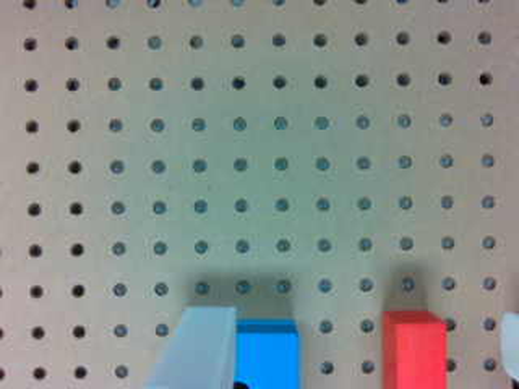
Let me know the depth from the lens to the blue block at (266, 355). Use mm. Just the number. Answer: 273
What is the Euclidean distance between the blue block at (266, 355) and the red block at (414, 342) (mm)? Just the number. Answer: 81
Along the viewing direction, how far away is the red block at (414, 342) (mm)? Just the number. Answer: 273
